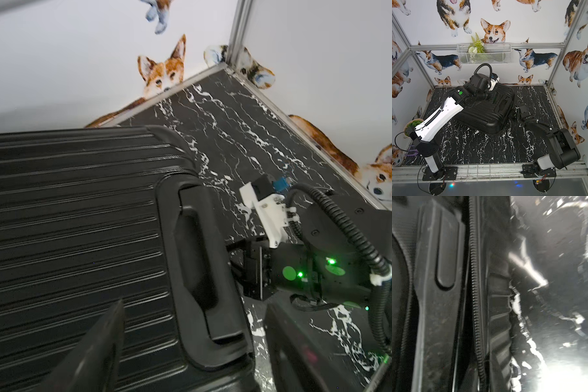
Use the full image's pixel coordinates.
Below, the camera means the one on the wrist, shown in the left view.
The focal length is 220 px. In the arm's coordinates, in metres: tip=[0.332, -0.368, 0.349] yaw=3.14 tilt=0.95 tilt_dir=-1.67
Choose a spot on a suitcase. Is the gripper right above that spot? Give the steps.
Suitcase: pixel (25, 237)
Spot straight below the gripper: (181, 314)
Gap right in the image ≈ -0.160 m
Gap up in the image ≈ 0.067 m
Image right, in the arm's axes = (cos(yaw), sin(yaw)) = (cos(3.14), sin(3.14)) = (-1.000, 0.002)
Image up, in the arm's axes = (-sin(yaw), cos(yaw)) = (-0.002, -1.000)
Move = gap right · image right + gap up · image up = -0.160 · (-1.000, 0.002) + 0.067 · (-0.002, -1.000) = (0.160, -0.067) m
Target = tip + move = (0.332, -0.368) + (0.160, -0.067) = (0.492, -0.435) m
Length of the move = √(0.160² + (-0.067)²) = 0.173 m
Lined up (within 0.02 m)? 0.173 ≥ 0.02, so no
